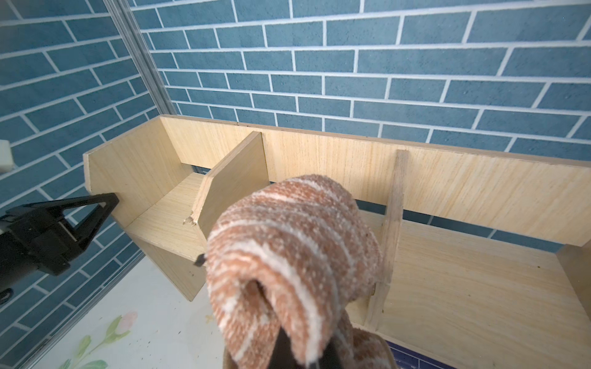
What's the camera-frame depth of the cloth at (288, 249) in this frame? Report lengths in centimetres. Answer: 6.4
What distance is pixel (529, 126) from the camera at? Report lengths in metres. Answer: 0.335
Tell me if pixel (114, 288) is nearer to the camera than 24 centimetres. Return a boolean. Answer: false
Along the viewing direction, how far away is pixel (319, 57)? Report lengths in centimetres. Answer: 39.8
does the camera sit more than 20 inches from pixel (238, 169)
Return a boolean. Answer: false
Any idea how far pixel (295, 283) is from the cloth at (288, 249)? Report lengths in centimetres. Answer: 0.9
